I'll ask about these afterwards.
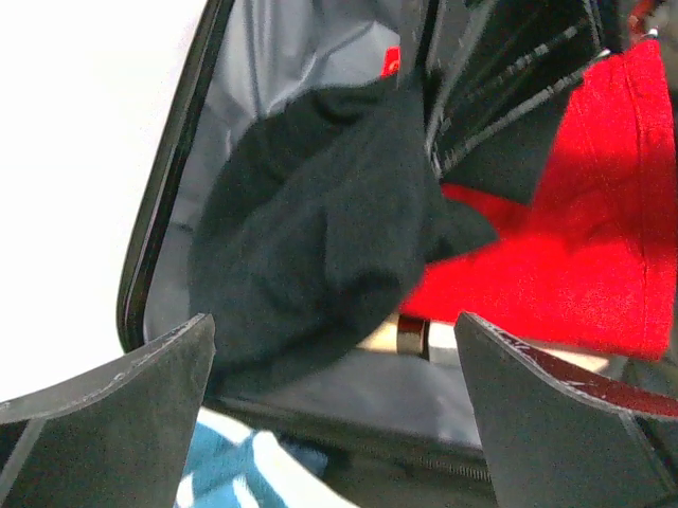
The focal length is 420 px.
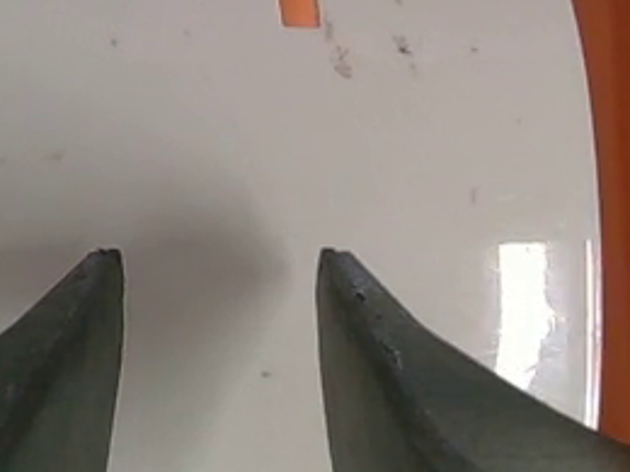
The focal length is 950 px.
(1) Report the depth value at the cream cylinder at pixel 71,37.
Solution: 15.1 cm
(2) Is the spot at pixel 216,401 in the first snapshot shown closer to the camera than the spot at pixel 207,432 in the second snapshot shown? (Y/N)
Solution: N
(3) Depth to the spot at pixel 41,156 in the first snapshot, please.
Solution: 31.8 cm
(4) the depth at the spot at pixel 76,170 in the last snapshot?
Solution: 14.8 cm
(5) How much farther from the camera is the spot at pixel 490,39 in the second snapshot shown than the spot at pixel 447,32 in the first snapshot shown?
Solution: 4.6 cm
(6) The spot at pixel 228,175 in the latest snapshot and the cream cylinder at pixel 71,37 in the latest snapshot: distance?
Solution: 3.5 cm
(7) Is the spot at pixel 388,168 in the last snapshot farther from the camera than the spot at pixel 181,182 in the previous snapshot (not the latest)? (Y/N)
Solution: N
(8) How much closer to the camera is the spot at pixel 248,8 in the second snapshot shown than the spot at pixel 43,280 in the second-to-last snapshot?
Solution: 17.9 cm
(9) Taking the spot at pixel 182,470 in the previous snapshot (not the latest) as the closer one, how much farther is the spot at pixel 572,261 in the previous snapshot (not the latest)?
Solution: 16.6 cm
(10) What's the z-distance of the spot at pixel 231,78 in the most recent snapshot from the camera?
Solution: 15.8 cm
